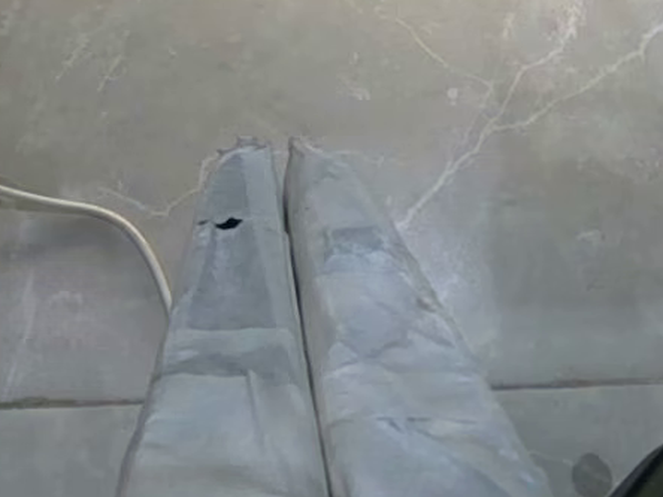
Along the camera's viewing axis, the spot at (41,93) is 0.668 m out.
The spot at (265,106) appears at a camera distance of 0.686 m.
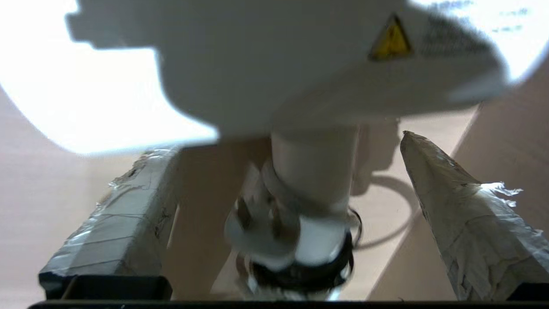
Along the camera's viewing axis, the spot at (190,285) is 0.509 m out.
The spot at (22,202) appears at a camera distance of 0.391 m.
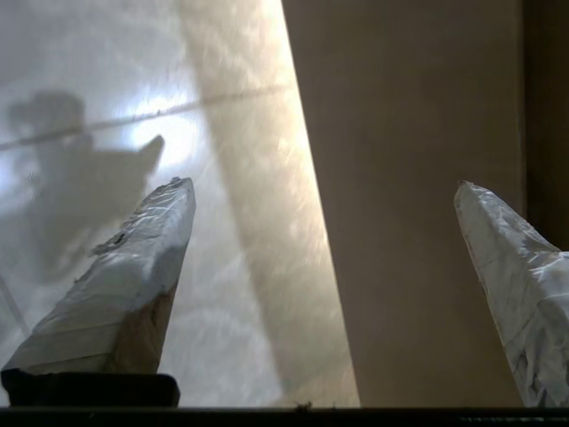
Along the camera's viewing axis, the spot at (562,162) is 0.166 m out.
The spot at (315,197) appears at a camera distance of 0.668 m.
